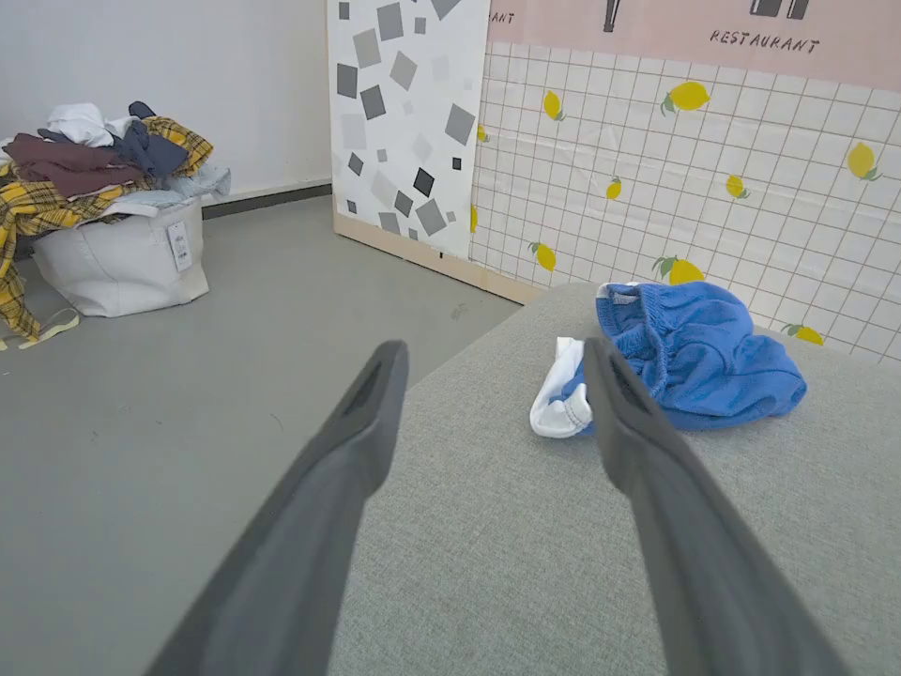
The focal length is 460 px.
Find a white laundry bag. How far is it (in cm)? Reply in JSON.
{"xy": [122, 266], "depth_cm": 103.8}
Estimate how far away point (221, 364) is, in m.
0.97
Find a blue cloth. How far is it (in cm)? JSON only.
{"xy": [718, 372], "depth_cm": 31.0}
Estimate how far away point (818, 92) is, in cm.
75.6
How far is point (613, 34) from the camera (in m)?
0.89
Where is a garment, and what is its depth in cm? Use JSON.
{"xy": [80, 167], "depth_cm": 90.7}
